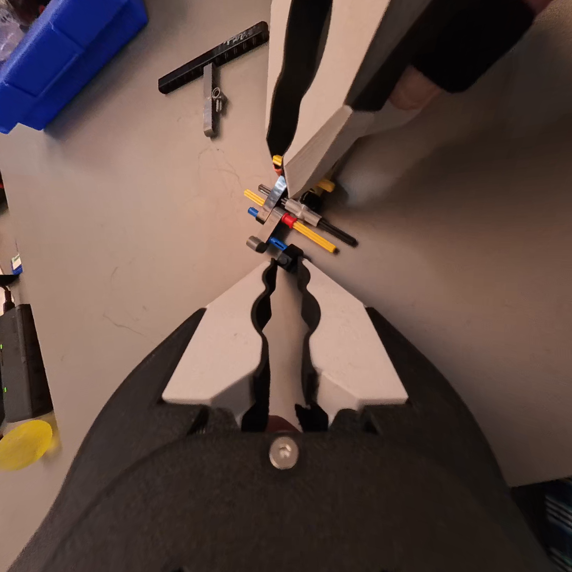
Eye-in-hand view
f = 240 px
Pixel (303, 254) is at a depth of 0.16 m.
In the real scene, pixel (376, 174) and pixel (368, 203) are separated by 0.02 m, point to point.
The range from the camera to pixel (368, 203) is 0.14 m.
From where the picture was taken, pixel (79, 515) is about 0.04 m away.
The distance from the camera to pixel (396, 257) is 0.13 m.
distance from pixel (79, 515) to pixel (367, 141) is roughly 0.18 m
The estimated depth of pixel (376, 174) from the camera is 0.14 m.
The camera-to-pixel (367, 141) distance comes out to 0.14 m.
